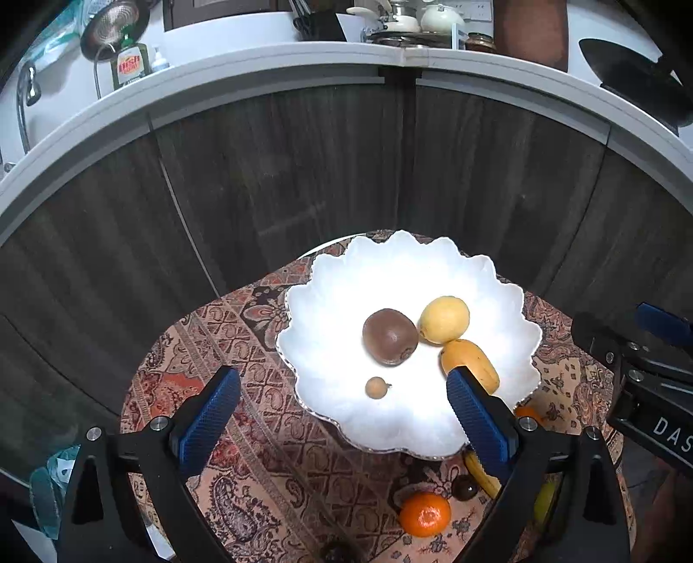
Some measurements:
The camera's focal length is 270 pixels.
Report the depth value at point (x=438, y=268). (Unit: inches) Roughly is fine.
14in
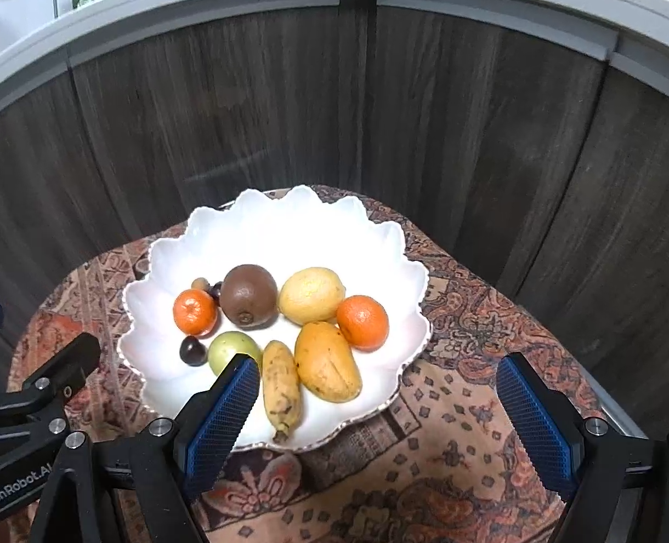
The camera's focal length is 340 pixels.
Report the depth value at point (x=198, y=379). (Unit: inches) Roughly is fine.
11in
